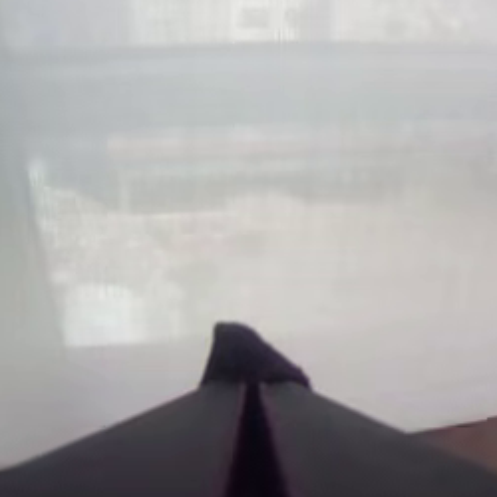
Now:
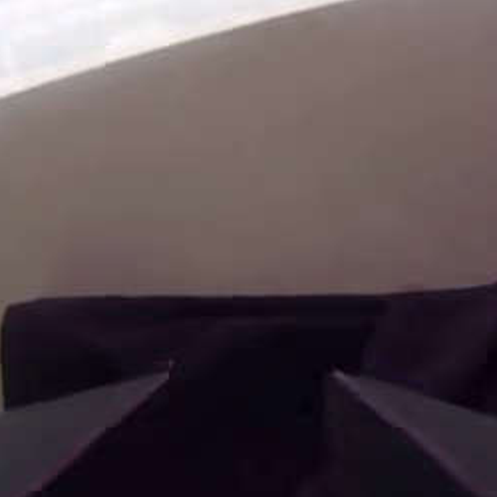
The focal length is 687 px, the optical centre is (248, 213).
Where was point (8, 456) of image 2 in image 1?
on the gripper
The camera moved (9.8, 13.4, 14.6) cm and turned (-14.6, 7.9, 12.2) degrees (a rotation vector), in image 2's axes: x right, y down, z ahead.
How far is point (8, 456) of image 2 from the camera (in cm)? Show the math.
In image 1: it moves with the camera, so can't triangulate
Estimated depth: about 6.1 cm
